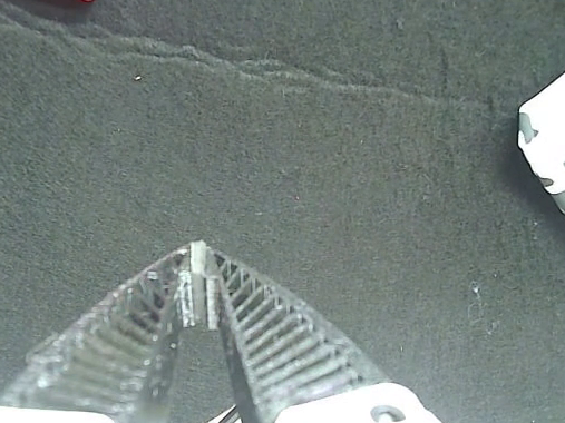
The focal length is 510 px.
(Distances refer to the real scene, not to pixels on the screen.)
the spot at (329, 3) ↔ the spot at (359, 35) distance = 2 cm
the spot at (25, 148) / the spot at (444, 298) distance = 25 cm
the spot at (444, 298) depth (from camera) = 28 cm
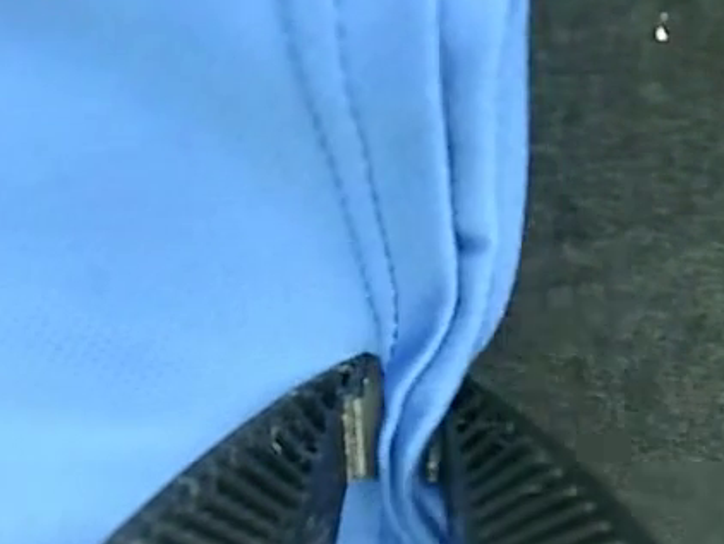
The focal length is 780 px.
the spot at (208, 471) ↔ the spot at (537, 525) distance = 4 cm
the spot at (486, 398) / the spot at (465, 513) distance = 2 cm
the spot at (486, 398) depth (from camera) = 11 cm
